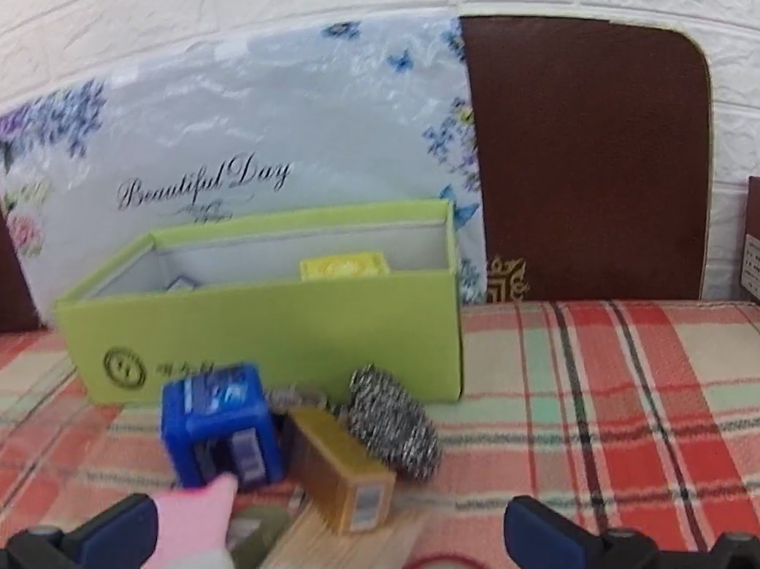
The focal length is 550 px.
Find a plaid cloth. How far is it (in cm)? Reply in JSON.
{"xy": [685, 422], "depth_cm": 28.1}
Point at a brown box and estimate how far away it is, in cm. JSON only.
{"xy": [345, 481], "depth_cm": 24.3}
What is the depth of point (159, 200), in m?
0.48
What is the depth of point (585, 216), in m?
0.41
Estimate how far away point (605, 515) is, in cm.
24.3
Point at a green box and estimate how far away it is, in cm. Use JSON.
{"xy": [134, 333], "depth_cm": 35.6}
